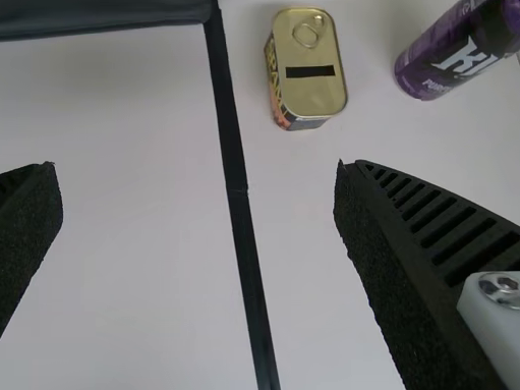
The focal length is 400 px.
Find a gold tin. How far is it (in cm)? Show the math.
Pixel: (301, 50)
Edge pixels: (269, 72), (340, 63)
Span in pixels = √((340 - 269)² + (72 - 63)²) = 72 px
True span ≈ 6.0 cm
Depth = focal length × true span / span in pixels = 400 × 6.0 / 72 = 33.3 cm
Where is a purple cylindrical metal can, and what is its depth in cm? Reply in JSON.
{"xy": [503, 15], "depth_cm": 26.6}
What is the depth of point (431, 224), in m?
0.08
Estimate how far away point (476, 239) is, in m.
0.08
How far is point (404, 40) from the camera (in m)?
0.41
